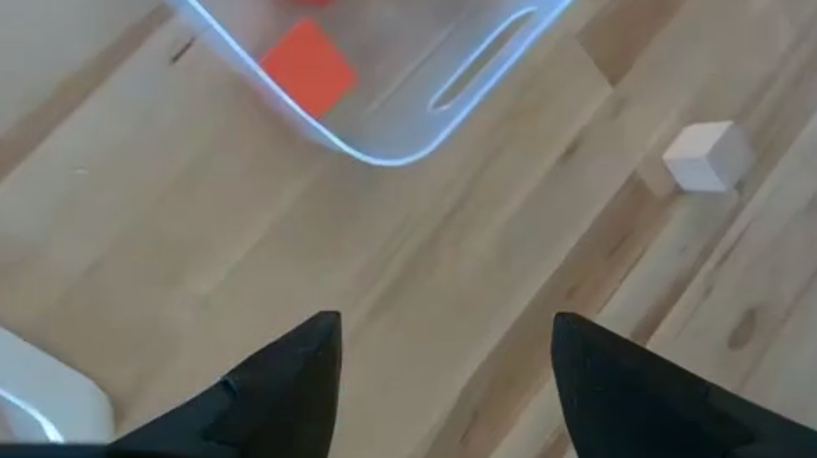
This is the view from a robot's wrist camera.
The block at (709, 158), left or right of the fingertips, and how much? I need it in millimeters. 160 mm to the right
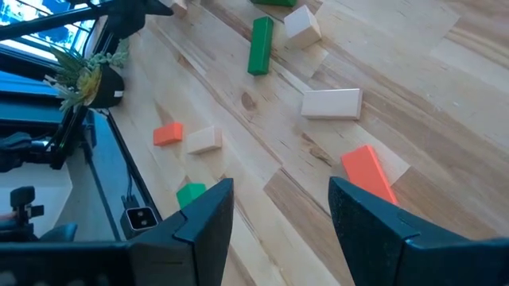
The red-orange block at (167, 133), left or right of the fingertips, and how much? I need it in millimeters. 167 mm to the left
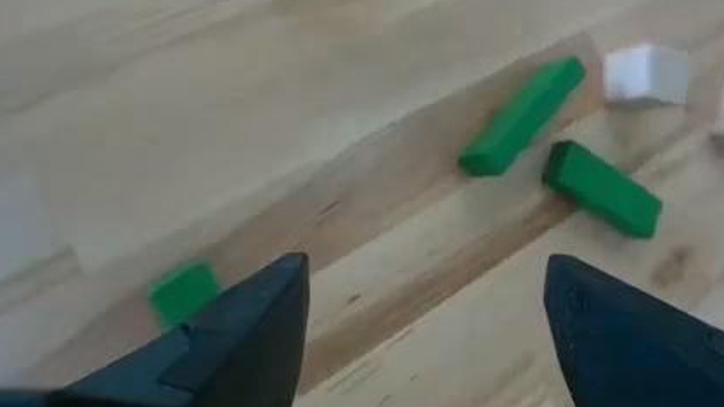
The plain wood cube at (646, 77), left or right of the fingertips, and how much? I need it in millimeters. 126 mm to the right
